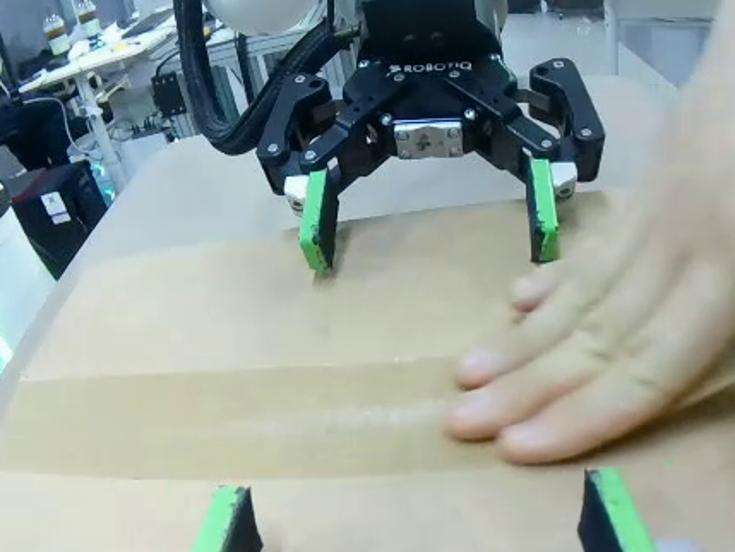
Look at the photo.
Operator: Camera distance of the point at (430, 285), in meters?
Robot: 0.238 metres.
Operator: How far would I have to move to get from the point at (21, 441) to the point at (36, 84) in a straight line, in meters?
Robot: 2.100 metres.
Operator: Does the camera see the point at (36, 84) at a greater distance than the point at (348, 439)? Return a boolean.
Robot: True
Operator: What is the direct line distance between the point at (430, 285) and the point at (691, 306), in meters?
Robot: 0.110 metres.
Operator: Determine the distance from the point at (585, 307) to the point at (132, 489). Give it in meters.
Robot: 0.150 metres.
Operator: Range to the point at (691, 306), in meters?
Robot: 0.146 metres.
